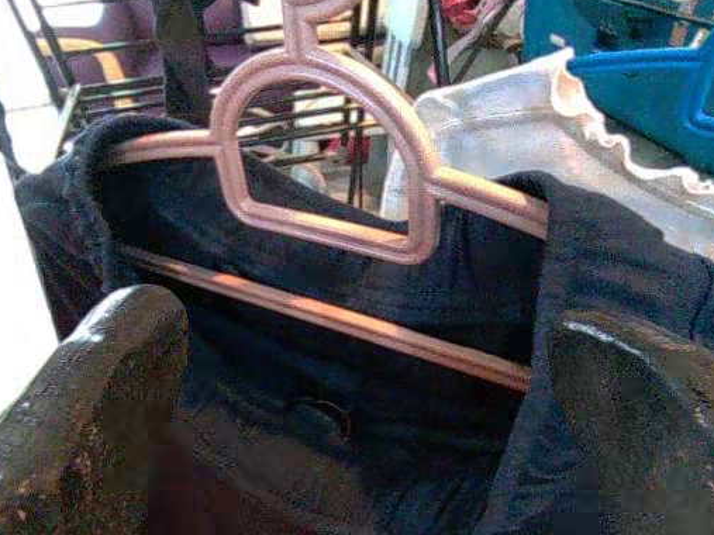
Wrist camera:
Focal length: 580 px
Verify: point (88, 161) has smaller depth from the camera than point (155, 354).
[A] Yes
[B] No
B
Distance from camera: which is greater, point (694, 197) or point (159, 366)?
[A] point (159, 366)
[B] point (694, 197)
B
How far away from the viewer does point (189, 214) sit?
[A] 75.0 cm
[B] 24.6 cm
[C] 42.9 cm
B
